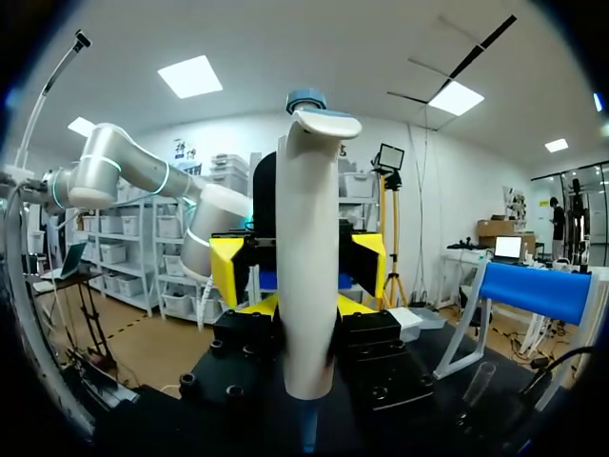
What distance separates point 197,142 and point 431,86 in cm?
302.8

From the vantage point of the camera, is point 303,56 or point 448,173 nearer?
point 303,56

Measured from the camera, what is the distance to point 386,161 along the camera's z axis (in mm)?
1637

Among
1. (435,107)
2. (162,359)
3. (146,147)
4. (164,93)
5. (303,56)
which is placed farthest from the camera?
(146,147)

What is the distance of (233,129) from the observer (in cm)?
234.0

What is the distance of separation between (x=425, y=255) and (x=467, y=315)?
247.9 centimetres

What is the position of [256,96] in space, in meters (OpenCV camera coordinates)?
(-0.624, -1.504, 2.014)

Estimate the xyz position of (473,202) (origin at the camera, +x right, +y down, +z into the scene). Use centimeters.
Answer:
(270.7, -32.6, 246.6)

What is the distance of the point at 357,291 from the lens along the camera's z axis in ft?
7.20

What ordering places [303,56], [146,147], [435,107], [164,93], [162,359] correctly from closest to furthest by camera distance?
[162,359] → [303,56] → [164,93] → [435,107] → [146,147]

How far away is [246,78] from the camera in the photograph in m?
1.66

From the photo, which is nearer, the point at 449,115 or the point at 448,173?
the point at 449,115

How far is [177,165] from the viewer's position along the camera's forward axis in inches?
89.96

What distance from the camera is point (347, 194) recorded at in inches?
73.20

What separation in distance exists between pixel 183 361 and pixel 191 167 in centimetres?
227.5

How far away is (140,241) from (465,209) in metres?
4.46

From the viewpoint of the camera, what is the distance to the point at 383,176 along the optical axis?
173.8 centimetres

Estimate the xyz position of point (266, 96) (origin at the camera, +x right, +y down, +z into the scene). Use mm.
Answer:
(-498, -1502, 2034)

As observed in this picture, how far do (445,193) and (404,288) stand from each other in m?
1.51

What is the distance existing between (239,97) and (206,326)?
2673 millimetres

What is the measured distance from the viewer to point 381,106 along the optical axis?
2.14 m

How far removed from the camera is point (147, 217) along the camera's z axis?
1.95 meters

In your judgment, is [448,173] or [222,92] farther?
[448,173]
